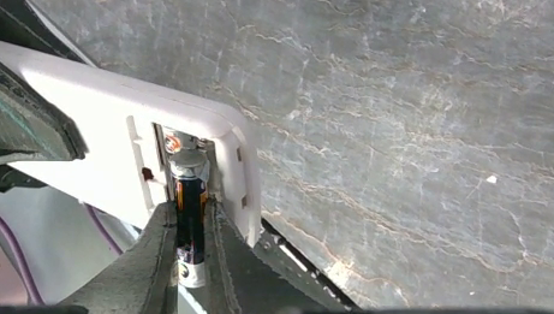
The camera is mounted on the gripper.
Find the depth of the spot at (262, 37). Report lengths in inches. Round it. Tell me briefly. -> The range from the camera to the spot at (262, 37) is 14 in.
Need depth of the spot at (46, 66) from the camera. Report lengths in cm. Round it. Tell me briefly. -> The depth of the spot at (46, 66) is 16 cm.
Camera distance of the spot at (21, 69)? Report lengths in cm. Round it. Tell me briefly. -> The distance between the lens and the spot at (21, 69) is 16 cm.
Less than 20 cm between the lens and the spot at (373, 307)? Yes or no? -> no
